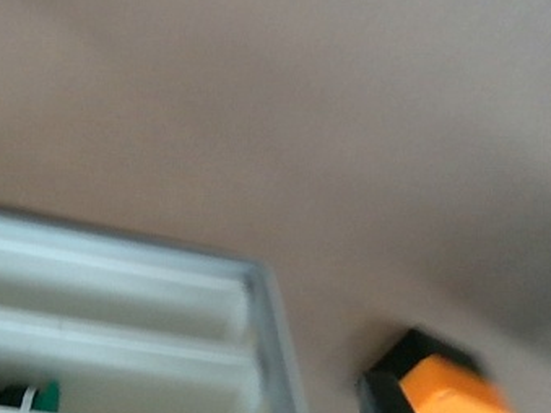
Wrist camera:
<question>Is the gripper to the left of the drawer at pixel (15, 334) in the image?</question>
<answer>nope</answer>
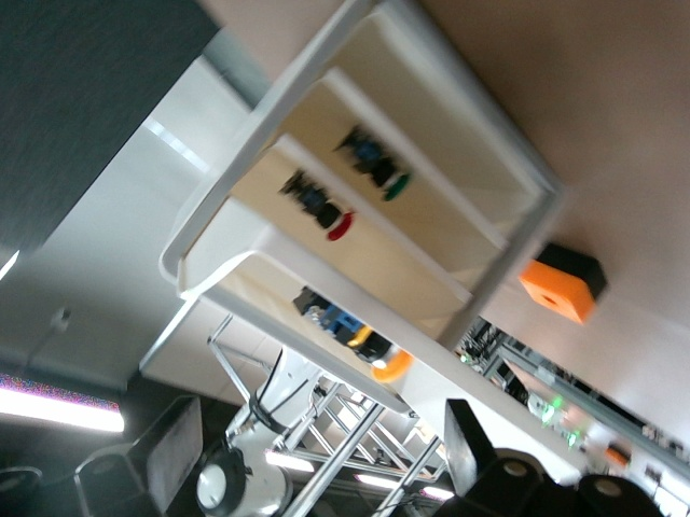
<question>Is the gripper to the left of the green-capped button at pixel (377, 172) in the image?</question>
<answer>yep</answer>
